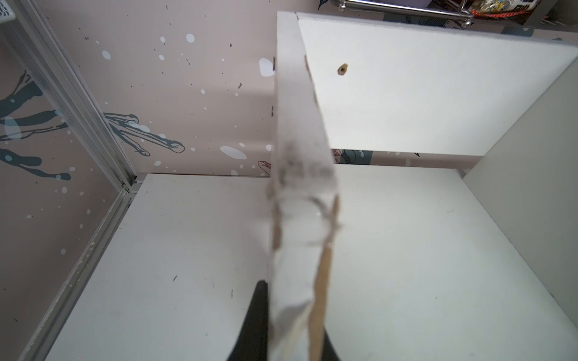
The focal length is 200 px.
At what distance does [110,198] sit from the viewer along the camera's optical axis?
18.84 inches

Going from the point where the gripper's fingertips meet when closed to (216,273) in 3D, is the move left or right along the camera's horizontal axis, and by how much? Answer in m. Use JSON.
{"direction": "left", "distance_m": 0.122}

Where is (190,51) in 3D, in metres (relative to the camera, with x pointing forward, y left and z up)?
(0.354, 0.166, 0.204)

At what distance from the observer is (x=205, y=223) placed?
42.1 centimetres

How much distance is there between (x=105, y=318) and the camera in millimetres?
307

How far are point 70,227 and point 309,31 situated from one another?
530mm

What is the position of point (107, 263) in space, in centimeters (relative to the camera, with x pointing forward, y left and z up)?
(35.7, 31.5, -14.4)

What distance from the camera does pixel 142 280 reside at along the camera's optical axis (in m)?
0.345

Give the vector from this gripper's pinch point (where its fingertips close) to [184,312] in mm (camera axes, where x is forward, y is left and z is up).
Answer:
(224, 160, -150)

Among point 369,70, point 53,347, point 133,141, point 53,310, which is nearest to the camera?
point 369,70

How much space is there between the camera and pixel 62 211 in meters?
0.370

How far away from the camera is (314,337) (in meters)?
0.046

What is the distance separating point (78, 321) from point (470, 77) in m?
0.532

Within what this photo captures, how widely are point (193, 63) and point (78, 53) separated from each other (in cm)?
18.4

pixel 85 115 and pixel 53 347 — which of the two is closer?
pixel 53 347

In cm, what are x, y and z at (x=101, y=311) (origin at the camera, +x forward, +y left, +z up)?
(31.2, 28.3, -19.5)

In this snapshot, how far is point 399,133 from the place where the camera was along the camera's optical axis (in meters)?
0.158

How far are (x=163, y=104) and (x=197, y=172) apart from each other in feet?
0.577

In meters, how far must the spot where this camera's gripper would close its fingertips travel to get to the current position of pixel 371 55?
0.128

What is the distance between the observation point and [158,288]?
33.7cm

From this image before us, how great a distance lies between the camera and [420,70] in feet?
0.406

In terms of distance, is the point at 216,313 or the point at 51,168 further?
the point at 51,168

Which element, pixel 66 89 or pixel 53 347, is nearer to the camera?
pixel 53 347

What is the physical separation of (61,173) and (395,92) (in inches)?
21.03

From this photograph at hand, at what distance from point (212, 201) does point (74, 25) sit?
0.350 meters

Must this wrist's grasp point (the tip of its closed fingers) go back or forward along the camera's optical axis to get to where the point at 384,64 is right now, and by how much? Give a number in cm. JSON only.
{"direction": "forward", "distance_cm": 2.5}

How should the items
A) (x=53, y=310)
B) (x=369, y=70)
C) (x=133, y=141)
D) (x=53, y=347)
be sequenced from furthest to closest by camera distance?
1. (x=133, y=141)
2. (x=53, y=310)
3. (x=53, y=347)
4. (x=369, y=70)
